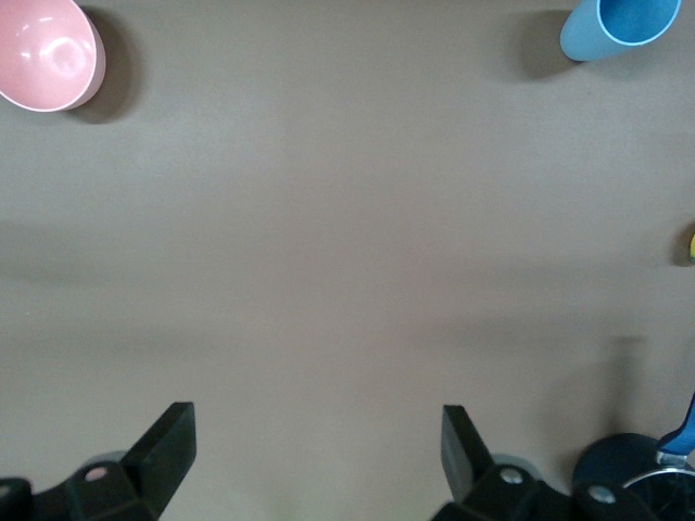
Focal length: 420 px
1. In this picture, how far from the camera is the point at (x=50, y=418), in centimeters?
approximately 61.7 cm
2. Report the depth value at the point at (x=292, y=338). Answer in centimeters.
approximately 58.2 cm
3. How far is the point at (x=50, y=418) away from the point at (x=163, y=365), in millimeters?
approximately 199 mm
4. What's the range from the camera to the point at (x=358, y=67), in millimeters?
approximately 508 mm
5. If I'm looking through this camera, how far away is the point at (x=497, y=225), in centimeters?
approximately 54.3 cm
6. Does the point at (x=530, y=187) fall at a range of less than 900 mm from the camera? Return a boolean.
true
